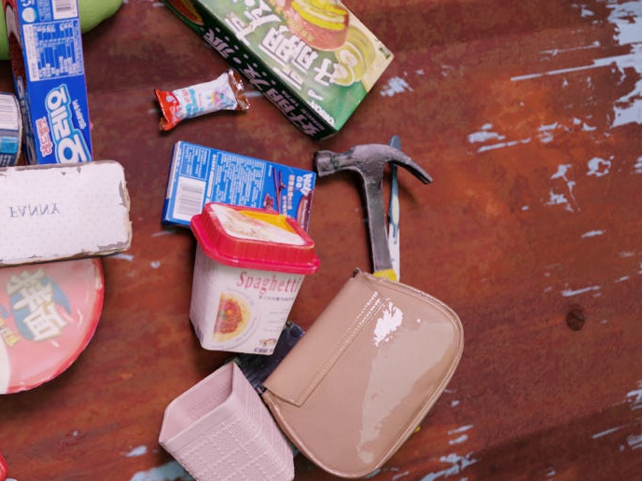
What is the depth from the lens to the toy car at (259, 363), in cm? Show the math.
Edges: (294, 322), (249, 383)
True size parallel to the image plane ≈ 8.0 cm
Size in the image = sqrt((294 - 249)^2 + (383 - 322)^2) = 76 px
Focal length ≈ 860 px
Distance = focal length * true size / size in the image = 860 * 8.0 / 76 = 90.5 cm
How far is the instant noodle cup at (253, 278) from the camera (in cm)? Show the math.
Edges: (253, 207), (253, 354)
True size parallel to the image plane ≈ 14.5 cm
Size in the image = 354 - 207 = 147 px
Distance = focal length * true size / size in the image = 860 * 14.5 / 147 = 84.8 cm
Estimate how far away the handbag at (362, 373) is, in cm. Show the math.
Edges: (429, 295), (301, 453)
True size parallel to the image plane ≈ 20.7 cm
Size in the image = sqrt((429 - 301)^2 + (453 - 295)^2) = 203 px
Distance = focal length * true size / size in the image = 860 * 20.7 / 203 = 87.7 cm
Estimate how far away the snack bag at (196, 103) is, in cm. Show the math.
Edges: (161, 110), (244, 88)
True size parallel to the image plane ≈ 8.9 cm
Size in the image = sqrt((244 - 161)^2 + (110 - 88)^2) = 86 px
Distance = focal length * true size / size in the image = 860 * 8.9 / 86 = 89.0 cm
